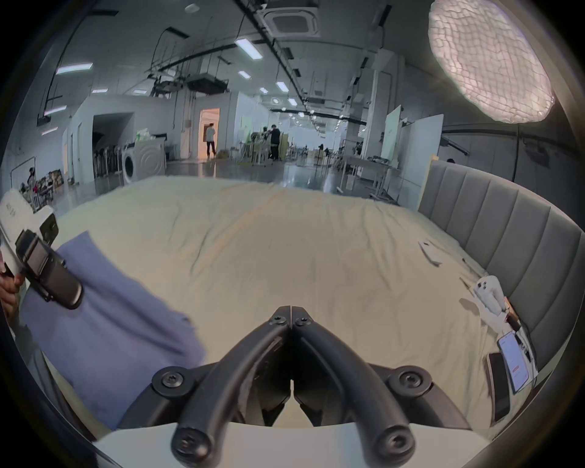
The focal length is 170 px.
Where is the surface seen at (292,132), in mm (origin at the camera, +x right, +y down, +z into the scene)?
(-3, -4060, 6175)

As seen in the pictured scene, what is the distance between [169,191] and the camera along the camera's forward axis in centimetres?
71.6

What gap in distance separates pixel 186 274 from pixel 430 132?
3.328 m

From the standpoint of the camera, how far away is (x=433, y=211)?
753 mm

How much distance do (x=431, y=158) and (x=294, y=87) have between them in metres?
7.408

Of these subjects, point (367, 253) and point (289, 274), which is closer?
point (289, 274)

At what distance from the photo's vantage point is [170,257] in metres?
0.314

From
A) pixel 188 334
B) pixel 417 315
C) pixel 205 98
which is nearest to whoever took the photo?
pixel 188 334

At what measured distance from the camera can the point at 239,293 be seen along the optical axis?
27.2 centimetres

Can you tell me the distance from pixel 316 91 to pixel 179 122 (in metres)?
5.853

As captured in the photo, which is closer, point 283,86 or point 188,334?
point 188,334

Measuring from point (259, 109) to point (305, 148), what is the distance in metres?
2.714

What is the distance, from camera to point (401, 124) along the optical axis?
2.867 metres

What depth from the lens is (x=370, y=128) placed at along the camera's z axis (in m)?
4.602

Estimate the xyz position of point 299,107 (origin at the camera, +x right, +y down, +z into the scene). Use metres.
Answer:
(0.277, -5.300, 5.990)

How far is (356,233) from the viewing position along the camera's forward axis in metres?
0.529

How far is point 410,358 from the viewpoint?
0.579 ft

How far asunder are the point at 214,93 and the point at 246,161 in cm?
366.6

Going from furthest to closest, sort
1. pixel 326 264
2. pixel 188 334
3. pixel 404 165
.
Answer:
pixel 404 165
pixel 326 264
pixel 188 334

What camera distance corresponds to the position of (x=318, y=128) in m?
6.102

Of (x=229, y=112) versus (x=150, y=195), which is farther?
(x=229, y=112)

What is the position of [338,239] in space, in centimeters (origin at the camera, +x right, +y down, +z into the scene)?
(13.0, 1.4, 48.5)

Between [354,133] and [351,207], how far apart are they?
6.811m
